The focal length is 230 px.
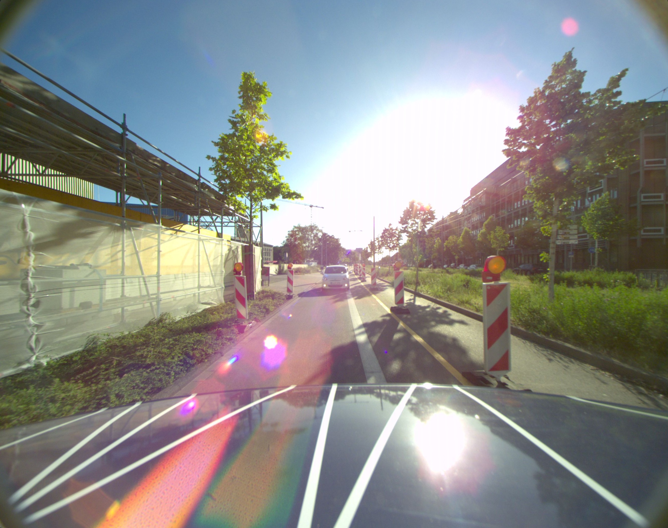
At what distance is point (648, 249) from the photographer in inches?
1140

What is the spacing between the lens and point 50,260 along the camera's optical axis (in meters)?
5.11

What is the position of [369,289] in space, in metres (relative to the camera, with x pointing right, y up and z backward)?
(2.11, -1.42, -14.29)

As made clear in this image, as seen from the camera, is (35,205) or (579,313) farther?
(35,205)

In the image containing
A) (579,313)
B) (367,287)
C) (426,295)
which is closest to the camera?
(579,313)

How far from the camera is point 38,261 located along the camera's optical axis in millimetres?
4922

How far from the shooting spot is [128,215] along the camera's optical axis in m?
6.96

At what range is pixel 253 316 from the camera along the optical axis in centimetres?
586

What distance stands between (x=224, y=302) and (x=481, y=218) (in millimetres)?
67993

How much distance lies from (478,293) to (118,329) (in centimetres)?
1230

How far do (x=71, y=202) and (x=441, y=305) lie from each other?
10746mm

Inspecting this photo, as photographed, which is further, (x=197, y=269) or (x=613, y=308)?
(x=197, y=269)

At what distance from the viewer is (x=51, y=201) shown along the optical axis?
5.11 m

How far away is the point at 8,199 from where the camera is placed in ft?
14.6

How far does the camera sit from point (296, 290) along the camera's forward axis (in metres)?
14.2

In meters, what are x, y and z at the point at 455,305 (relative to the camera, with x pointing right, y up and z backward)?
(4.23, -1.36, -8.24)

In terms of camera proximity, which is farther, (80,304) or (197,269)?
(197,269)

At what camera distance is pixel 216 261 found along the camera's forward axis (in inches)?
275

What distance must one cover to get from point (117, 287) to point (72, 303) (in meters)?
0.60

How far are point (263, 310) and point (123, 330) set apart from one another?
3.60 m

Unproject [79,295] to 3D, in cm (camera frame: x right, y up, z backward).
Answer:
(-373, -43, -343)

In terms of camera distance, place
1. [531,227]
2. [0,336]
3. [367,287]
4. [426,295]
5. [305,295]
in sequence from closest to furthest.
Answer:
[0,336]
[426,295]
[305,295]
[367,287]
[531,227]

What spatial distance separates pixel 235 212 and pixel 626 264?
45201 millimetres
